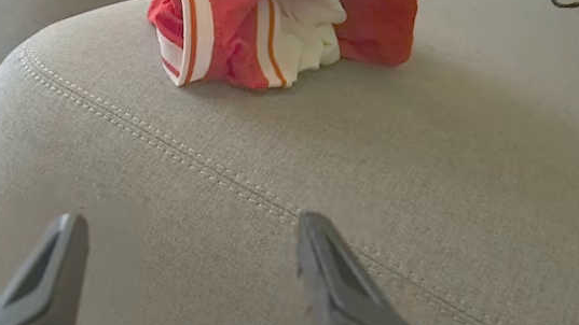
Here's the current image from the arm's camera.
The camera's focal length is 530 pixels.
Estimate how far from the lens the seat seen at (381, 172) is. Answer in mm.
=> 357
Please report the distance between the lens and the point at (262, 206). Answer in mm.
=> 334
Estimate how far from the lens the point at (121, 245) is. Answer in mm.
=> 363
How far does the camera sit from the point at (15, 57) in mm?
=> 393
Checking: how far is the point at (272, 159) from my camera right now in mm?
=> 351
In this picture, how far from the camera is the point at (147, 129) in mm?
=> 355
